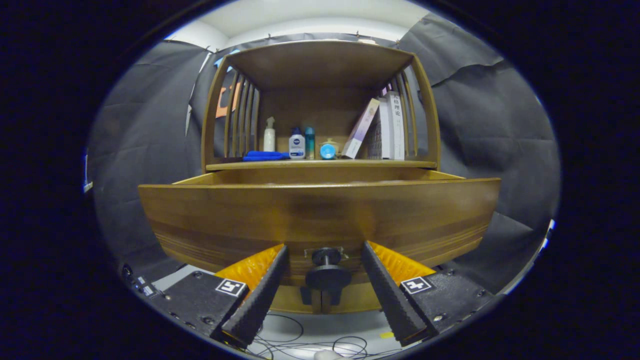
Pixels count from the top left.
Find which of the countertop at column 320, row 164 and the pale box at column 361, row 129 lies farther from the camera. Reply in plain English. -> The pale box sits farther back.
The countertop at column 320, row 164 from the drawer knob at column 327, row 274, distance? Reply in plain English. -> ~234 mm
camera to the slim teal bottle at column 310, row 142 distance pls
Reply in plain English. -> I'd say 617 mm.
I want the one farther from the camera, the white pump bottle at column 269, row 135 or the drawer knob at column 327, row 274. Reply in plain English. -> The white pump bottle is deeper.
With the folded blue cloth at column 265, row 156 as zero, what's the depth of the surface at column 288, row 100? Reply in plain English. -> The surface at column 288, row 100 is 106 mm farther back.
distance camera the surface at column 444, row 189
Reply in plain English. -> Approximately 133 mm.
